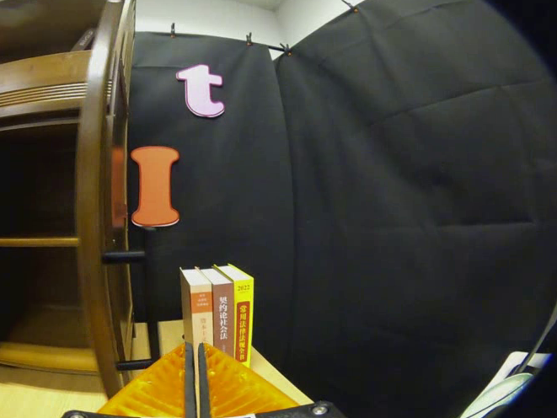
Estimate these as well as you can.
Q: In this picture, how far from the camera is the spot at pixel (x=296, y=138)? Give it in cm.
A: 116.3 cm
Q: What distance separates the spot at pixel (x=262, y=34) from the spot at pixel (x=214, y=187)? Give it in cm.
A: 176.8 cm
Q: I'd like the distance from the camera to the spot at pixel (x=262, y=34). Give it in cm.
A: 182.1 cm
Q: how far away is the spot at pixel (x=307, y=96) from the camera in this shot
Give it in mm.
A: 1120 mm
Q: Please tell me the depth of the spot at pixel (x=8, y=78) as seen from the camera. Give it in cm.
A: 23.1 cm
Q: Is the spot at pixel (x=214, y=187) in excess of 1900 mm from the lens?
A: Nope
